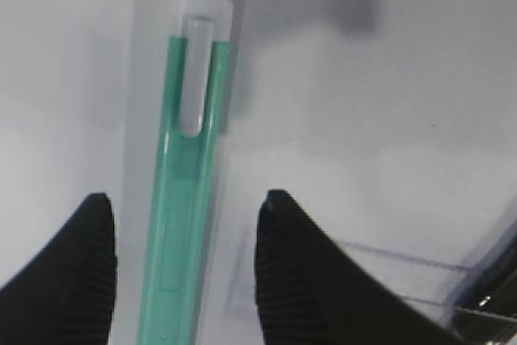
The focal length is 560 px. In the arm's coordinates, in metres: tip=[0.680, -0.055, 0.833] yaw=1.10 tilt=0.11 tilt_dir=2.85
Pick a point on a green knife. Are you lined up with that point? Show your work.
Green knife: at (184, 216)
Going straight down, the gripper lands at: (183, 155)
Offset right in the image ≈ 0.000 m
Offset up in the image ≈ -0.018 m
Image right, in the arm's axes = (cos(yaw), sin(yaw)) = (cos(1.10), sin(1.10)) = (0.454, 0.891)
Image up, in the arm's axes = (-sin(yaw), cos(yaw)) = (-0.891, 0.454)
Move = offset right * image right + offset up * image up = 0.000 * (0.454, 0.891) + (-0.018) * (-0.891, 0.454) = (0.016, -0.008) m
Goal = tip + move = (0.680, -0.055) + (0.016, -0.008) = (0.696, -0.063) m
Distance to move = sqrt(0.016^2 + (-0.008)^2) = 0.018 m
Lined up (within 0.02 m)? 0.018 < 0.02, so yes
